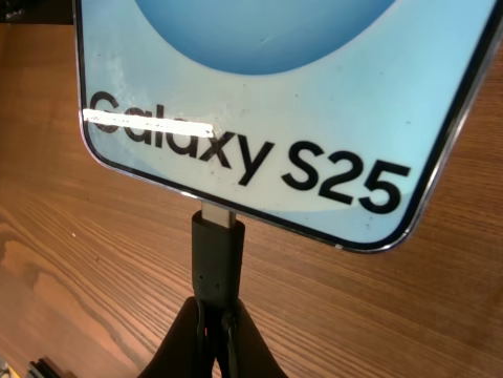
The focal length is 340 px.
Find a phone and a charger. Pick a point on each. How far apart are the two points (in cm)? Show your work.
Phone: at (282, 84), depth ≈ 5.5 cm
Charger: at (217, 258), depth ≈ 8.3 cm
Offset across the image ≈ 3.5 cm
Depth offset = 8.3 - 5.5 = 2.8 cm
Straight-line distance = sqrt(offset across the image^2 + depth offset^2) = sqrt(3.5^2 + 2.8^2) = 4.5 cm
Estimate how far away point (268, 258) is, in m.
0.34
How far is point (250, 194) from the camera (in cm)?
6.4
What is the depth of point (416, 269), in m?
0.27
